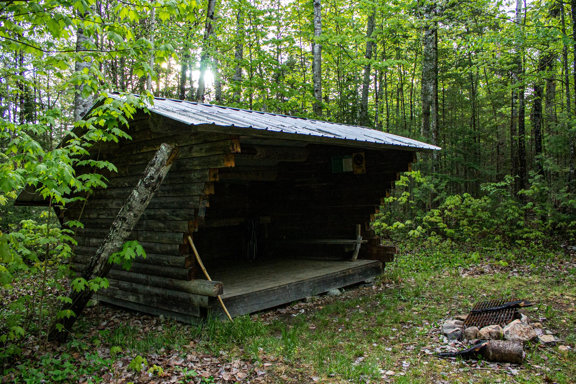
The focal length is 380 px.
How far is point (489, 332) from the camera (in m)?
4.438
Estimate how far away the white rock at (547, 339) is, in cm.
448.4
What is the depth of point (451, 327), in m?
4.996
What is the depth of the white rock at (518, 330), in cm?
446.5
